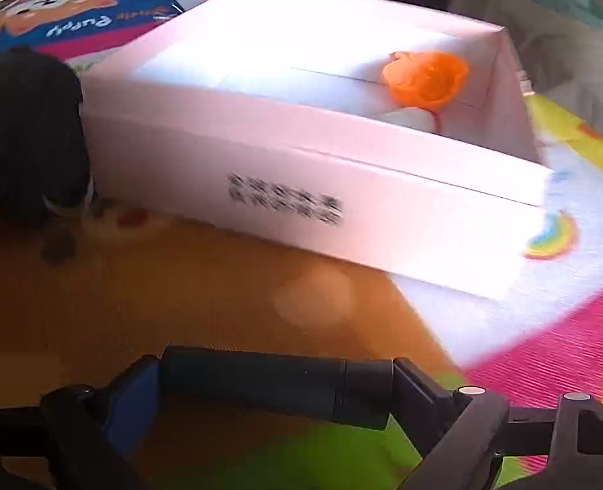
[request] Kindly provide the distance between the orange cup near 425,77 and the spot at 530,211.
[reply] About 17.6cm apart.
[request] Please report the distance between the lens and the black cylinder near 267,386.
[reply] Somewhere near 12.3cm.
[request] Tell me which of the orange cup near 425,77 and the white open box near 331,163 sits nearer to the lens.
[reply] The white open box is closer to the camera.
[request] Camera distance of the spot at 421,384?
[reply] 11.1cm from the camera.
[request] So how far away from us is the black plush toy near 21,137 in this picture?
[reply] I'd estimate 17.8cm.
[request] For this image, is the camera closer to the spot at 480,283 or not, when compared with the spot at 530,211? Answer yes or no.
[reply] No
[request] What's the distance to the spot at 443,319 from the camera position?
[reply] I'd estimate 19.1cm.
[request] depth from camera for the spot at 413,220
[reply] Looks like 18.6cm.
